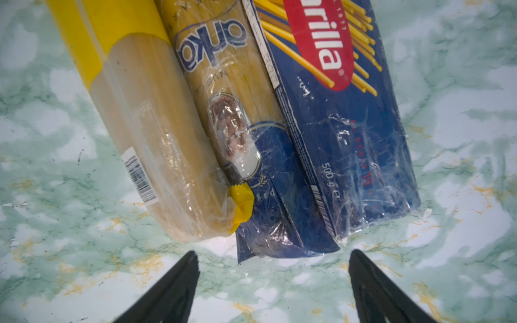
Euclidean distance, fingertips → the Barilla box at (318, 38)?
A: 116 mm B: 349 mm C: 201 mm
A

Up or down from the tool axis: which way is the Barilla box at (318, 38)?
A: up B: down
A

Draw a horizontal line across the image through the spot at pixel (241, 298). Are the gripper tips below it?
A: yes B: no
B

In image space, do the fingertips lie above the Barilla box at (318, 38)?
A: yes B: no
B

